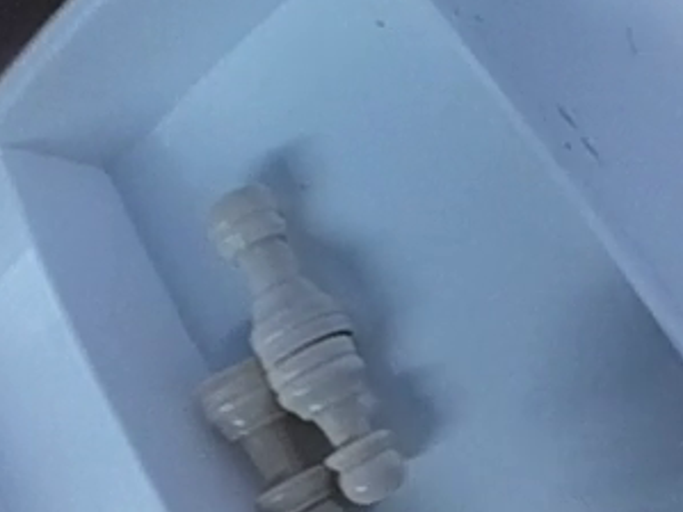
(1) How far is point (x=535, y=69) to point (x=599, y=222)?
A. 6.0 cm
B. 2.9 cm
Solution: B
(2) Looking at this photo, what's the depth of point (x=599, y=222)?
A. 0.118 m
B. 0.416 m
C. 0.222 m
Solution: A
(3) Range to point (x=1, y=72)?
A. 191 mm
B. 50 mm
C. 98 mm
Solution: A
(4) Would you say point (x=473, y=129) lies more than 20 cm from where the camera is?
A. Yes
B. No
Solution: B
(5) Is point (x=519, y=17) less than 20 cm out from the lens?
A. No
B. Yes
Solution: B
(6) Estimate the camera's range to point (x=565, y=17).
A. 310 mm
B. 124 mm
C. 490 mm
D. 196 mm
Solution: B
